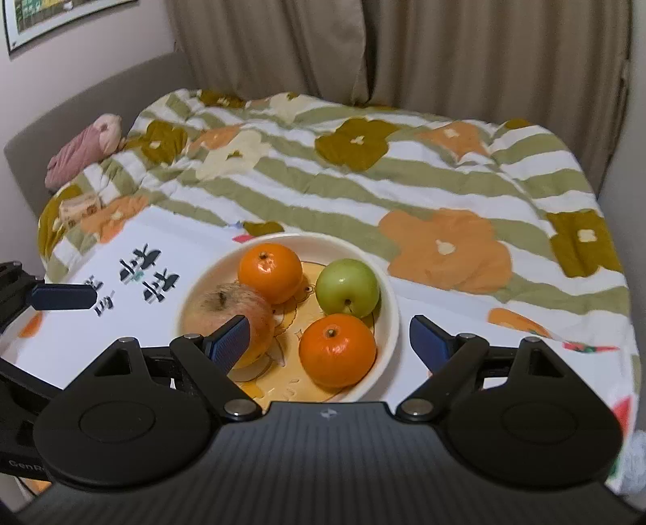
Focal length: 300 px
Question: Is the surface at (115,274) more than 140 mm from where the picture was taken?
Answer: yes

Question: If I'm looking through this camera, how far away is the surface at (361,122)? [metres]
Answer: 0.911 m

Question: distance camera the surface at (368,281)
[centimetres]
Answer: 24.2 cm

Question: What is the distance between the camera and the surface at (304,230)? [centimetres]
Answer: 66.3 cm

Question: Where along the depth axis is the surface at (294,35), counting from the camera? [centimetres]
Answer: 106.9 cm

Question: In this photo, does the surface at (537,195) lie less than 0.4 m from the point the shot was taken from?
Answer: no

